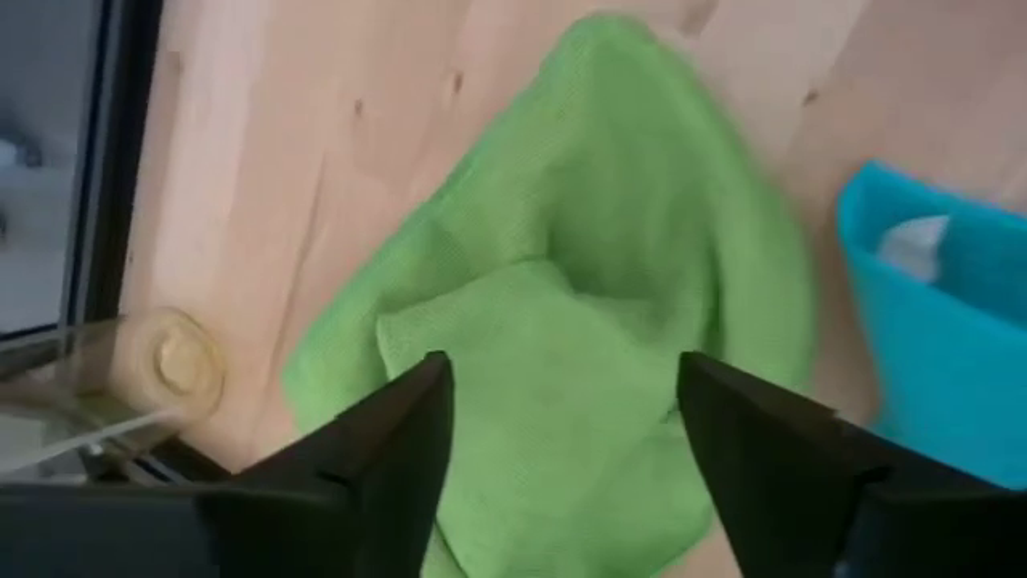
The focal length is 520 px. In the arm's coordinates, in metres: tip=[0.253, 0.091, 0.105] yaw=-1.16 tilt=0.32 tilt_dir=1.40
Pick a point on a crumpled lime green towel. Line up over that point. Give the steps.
Crumpled lime green towel: at (562, 323)
Going straight down, the gripper lands at: (609, 309)
Offset right in the image ~ -0.018 m
Offset up in the image ~ -0.005 m
Image right, in the arm's axes = (cos(yaw), sin(yaw)) = (cos(-1.16), sin(-1.16)) = (0.399, -0.917)
Image up, in the arm's axes = (-sin(yaw), cos(yaw)) = (0.917, 0.399)
Move = offset right * image right + offset up * image up = -0.018 * (0.399, -0.917) + (-0.005) * (0.917, 0.399) = (-0.012, 0.015) m
New position = tip + move = (0.253, 0.091) + (-0.012, 0.015) = (0.241, 0.106) m
Length of the move = sqrt((-0.012)**2 + 0.015**2) = 0.019 m
Lined up already (within 0.02 m)? 0.019 < 0.02, so yes
